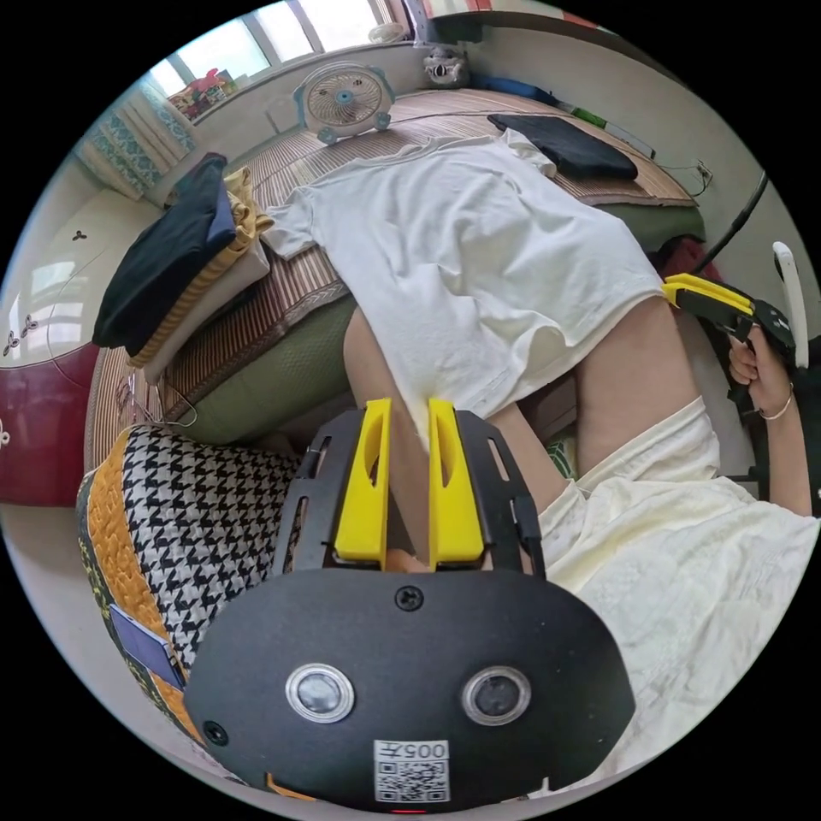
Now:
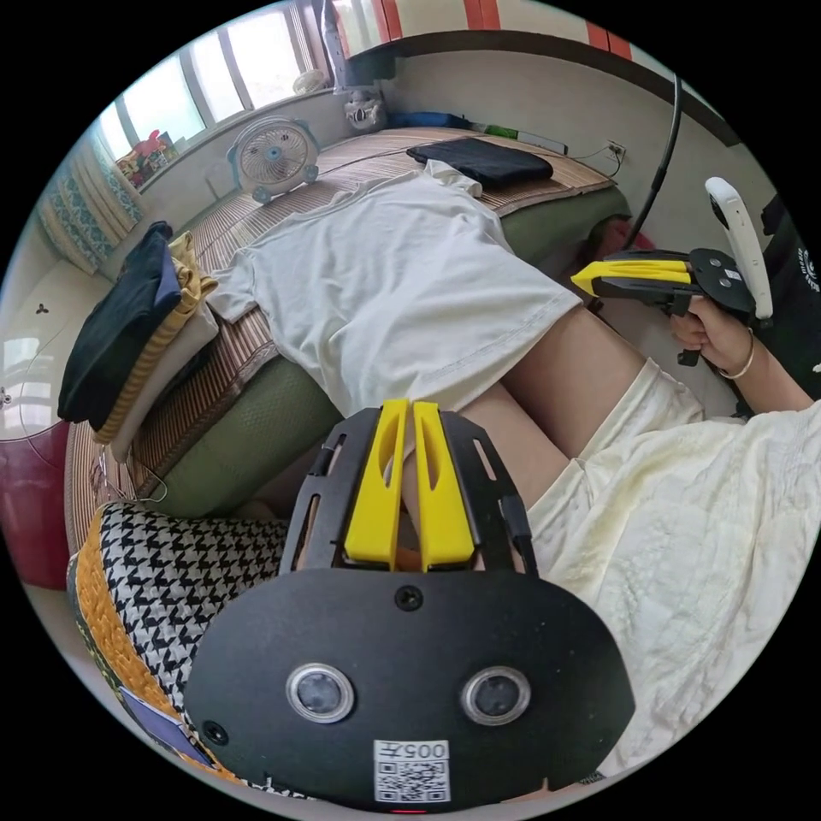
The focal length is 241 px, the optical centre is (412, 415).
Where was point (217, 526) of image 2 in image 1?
[239, 455]
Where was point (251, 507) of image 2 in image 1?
[274, 439]
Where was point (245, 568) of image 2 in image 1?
[259, 497]
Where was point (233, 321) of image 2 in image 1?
[286, 259]
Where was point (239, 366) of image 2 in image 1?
[285, 308]
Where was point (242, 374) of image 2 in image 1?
[288, 317]
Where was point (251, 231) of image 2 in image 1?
[313, 170]
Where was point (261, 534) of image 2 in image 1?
[278, 467]
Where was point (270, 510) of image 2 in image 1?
[291, 446]
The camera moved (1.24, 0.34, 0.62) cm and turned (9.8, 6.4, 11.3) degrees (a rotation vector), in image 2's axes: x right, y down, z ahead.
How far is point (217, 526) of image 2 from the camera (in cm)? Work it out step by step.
Same point in image 1: (239, 455)
Lens distortion: too large to triangulate
Depth by eye: about 37.3 cm
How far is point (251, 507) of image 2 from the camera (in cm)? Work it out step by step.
Same point in image 1: (274, 439)
Lens distortion: too large to triangulate
Depth by eye: about 55.1 cm
